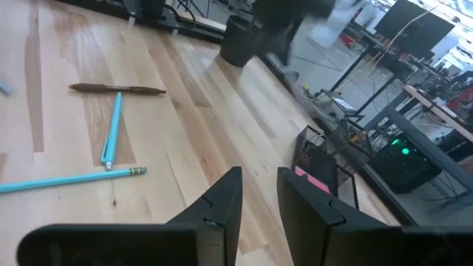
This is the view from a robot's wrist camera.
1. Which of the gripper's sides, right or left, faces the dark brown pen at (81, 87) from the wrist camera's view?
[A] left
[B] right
[A] left
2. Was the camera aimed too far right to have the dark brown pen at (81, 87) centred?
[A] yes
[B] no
[A] yes
